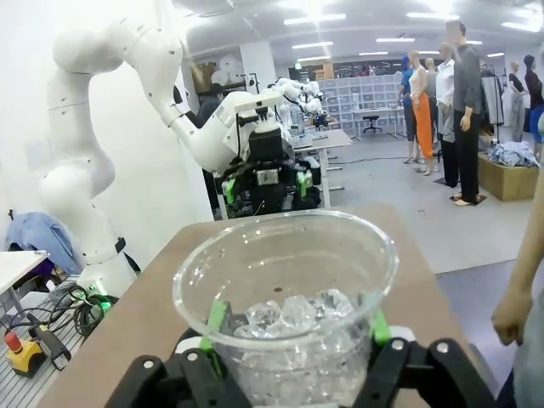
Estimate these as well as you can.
(1) Tell me how far into the scene the surface at (440, 87) sits, measured from the camera. Give it in metres. No need to be exact. Format: JSON
Solution: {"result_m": 2.9}
(2) What's the z-distance of the surface at (508, 114) from the camera (metres)? No need to be exact. Format: JSON
Solution: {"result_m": 4.0}
(3) Compute the depth of the surface at (16, 220) in camera coordinates. Give it in metres. No need to be exact. Format: JSON
Solution: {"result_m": 1.8}
(4) Is it the surface at (54, 189) or the surface at (79, 252) that's closer to the camera? Format: JSON
Solution: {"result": "surface at (54, 189)"}
(5) Estimate, in the real 3D scene, the distance from the surface at (54, 189) to the surface at (384, 22). Give it in metres. No need to be exact. Format: JSON
Solution: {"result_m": 5.7}
(6) How much distance separates the camera from the surface at (384, 22) (metres)? No need to be exact. Format: JSON
Solution: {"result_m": 4.4}
